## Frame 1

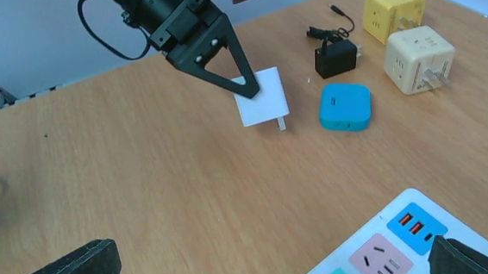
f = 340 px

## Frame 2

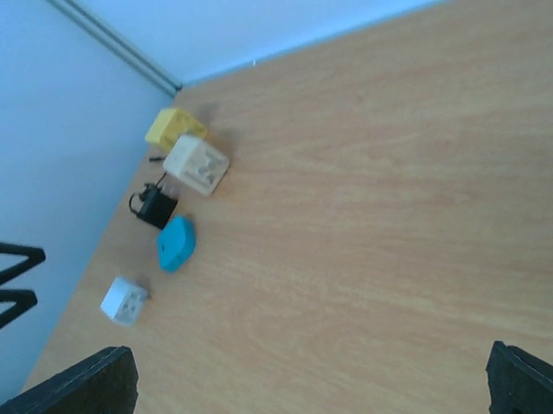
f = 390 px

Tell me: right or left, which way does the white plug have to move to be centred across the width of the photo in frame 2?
right
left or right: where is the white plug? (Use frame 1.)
right
